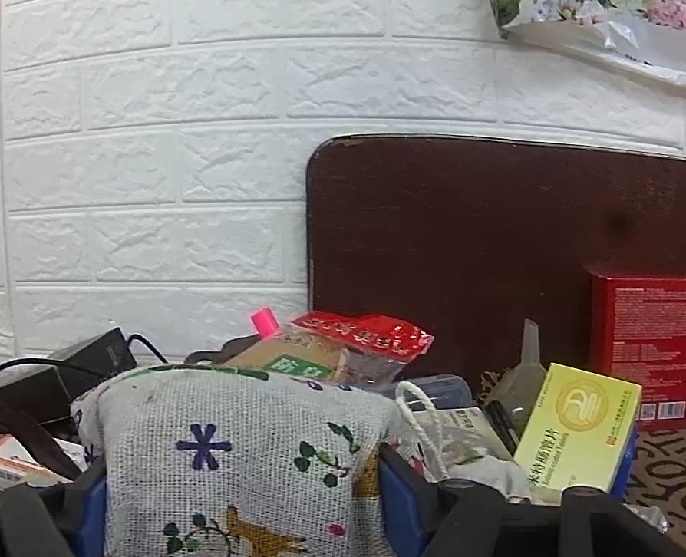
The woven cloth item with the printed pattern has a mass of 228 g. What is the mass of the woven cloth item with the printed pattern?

228 g

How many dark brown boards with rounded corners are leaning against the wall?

One board

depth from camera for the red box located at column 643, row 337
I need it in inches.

14.8 inches

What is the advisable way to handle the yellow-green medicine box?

Grip it gently by its sides so that the carton is not crushed.

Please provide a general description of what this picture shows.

A gripper is positioned at a patterned woven cloth item in front of assorted boxes and packages, with a dark brown board and a white brick-patterned wall behind them.

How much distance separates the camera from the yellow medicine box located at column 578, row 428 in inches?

10.8 inches

